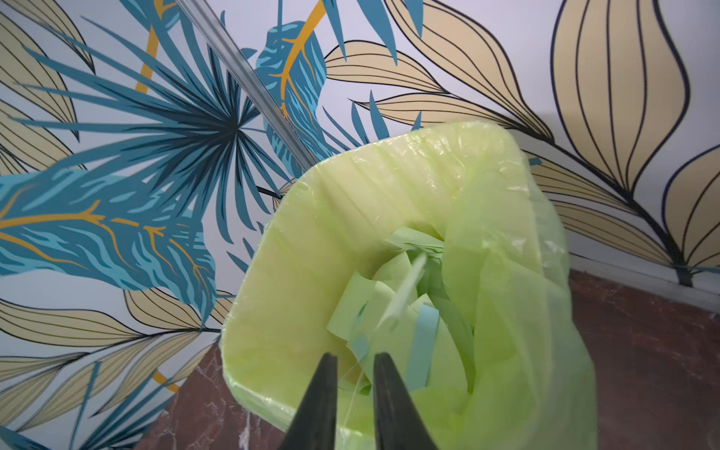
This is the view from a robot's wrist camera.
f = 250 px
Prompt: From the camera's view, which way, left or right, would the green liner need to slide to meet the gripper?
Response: Left

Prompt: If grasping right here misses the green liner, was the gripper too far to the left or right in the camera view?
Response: Left

